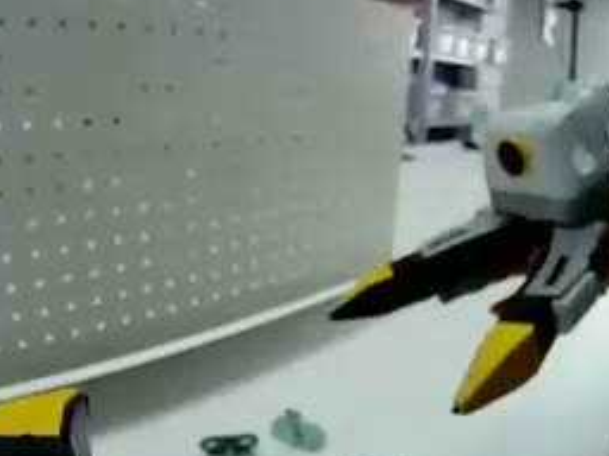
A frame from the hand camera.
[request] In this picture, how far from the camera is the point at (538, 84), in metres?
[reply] 4.832 metres.
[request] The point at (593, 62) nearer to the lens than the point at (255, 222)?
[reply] No.
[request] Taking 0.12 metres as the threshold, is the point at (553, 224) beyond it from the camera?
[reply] Yes.
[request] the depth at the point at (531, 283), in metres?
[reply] 0.233 metres.
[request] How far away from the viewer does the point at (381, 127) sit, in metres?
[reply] 0.627 metres.
